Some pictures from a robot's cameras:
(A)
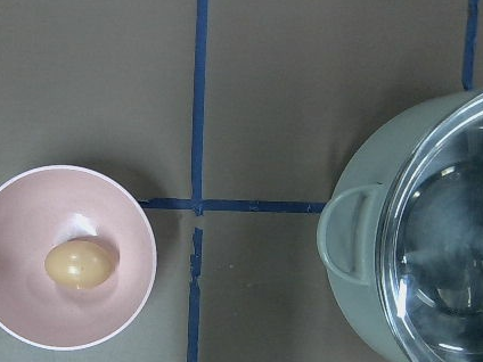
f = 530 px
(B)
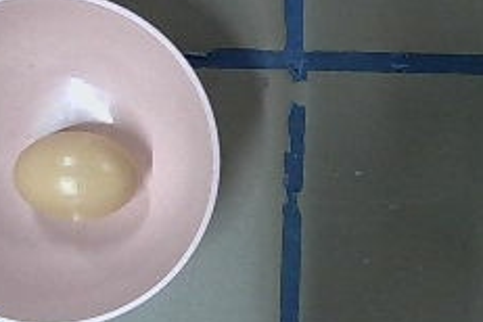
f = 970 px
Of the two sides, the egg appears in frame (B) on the left.
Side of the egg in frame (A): left.
